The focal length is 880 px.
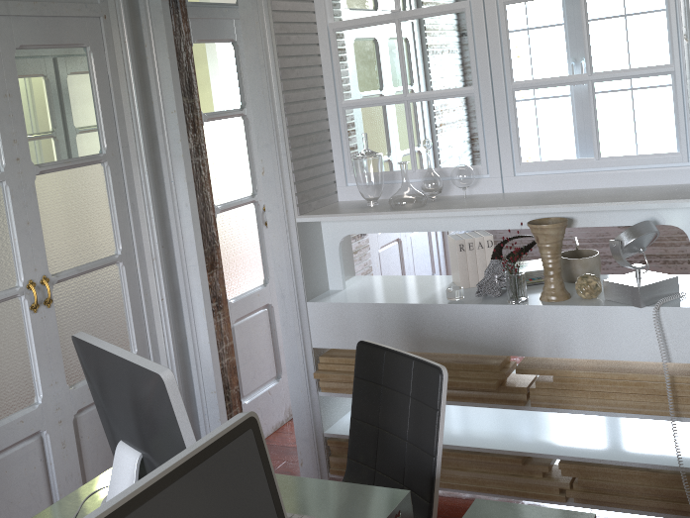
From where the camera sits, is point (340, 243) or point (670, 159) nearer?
point (670, 159)

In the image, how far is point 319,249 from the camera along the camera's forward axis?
11.9ft

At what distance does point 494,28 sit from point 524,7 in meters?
0.13

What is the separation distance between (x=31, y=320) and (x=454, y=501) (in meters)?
1.79

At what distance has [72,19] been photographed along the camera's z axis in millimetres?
3327

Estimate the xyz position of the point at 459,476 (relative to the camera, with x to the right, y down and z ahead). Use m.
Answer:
(0.43, 0.81, 3.39)

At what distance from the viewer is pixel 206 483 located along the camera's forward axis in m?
1.26

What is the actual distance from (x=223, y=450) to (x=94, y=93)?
2480 millimetres

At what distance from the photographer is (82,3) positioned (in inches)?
132

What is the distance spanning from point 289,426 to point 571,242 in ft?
10.4

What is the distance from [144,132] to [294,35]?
2.43ft

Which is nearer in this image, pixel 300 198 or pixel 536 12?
pixel 536 12

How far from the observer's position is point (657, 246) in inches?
257

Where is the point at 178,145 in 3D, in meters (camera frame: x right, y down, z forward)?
(-0.70, -0.48, 3.65)

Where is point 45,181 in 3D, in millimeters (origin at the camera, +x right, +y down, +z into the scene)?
(-1113, -287, 3240)

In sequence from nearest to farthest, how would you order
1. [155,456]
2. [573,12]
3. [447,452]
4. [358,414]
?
[155,456] → [358,414] → [573,12] → [447,452]

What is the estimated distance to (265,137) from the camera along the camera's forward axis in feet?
11.3

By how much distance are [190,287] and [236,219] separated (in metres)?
0.61

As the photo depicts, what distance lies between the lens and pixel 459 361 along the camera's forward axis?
332 cm

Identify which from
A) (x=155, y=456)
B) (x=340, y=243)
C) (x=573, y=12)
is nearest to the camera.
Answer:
(x=155, y=456)

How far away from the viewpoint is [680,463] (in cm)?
301

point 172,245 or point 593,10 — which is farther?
point 172,245

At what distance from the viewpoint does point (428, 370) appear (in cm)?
242
